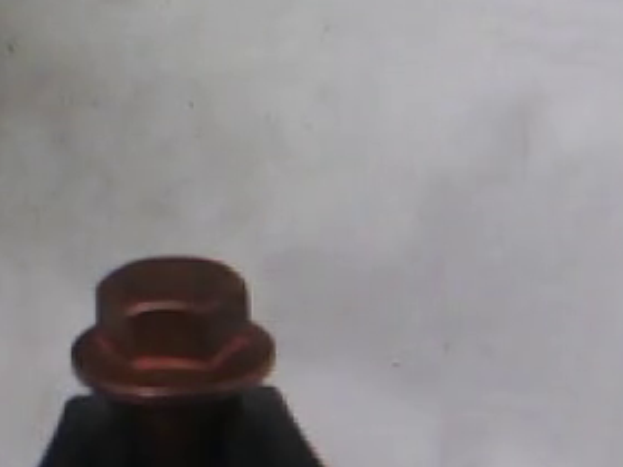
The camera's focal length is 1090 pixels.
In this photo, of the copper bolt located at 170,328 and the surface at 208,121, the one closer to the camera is the copper bolt located at 170,328.
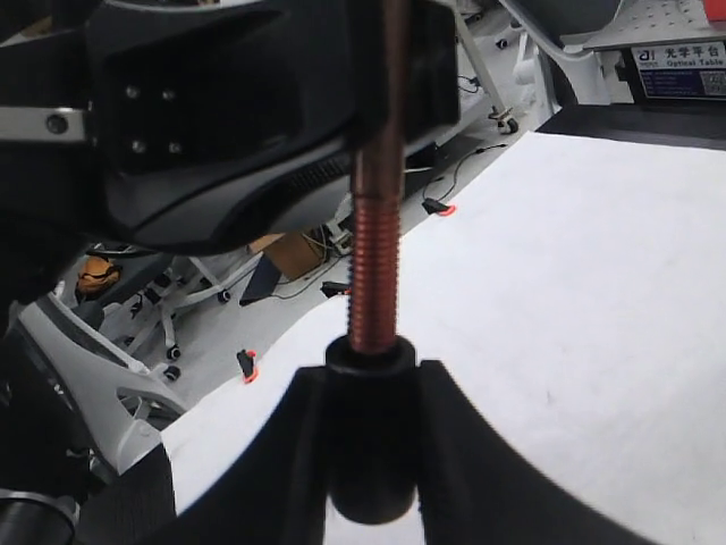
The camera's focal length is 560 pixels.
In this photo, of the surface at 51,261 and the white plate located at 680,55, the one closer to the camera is the surface at 51,261.
